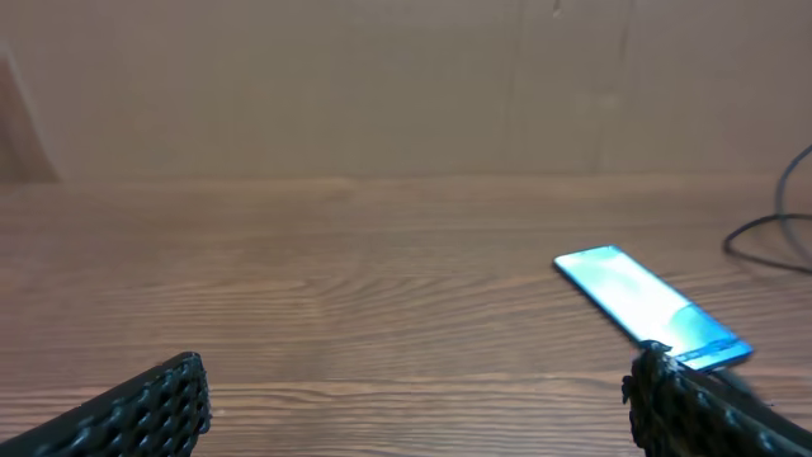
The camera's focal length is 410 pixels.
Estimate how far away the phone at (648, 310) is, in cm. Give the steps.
Physical size ≈ 15.4 cm
Edge pixels: (571, 254), (724, 365)
Size in pixels = √((724 − 571)² + (365 − 254)²) = 189 px
Depth = focal length × physical size / size in pixels = 410 × 15.4 / 189 = 33.4 cm
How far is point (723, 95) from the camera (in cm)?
58.4
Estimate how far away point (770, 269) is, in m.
0.411
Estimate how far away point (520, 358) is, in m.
0.314
